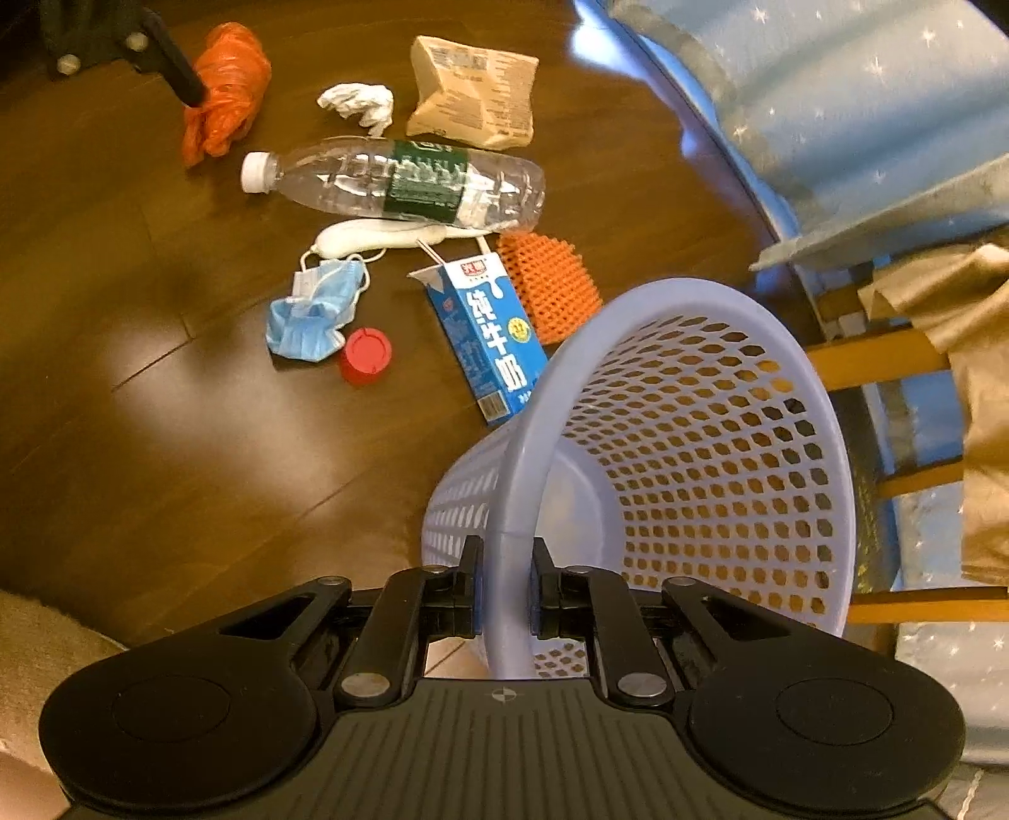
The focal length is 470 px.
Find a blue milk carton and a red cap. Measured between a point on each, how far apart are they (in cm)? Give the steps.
Blue milk carton: at (474, 300), depth ≈ 32.0 cm
Red cap: at (366, 354), depth ≈ 29.7 cm
Offset in the image plane ≈ 8.1 cm
Depth offset = 32.0 - 29.7 = 2.3 cm
Total distance = √(offset in the image plane² + depth offset²) = √(8.1² + 2.3²) = 8.4 cm
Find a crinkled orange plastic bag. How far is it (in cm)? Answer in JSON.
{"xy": [212, 132], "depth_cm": 23.1}
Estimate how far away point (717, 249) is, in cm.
54.4
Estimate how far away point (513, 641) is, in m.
0.102
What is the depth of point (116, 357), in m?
0.236
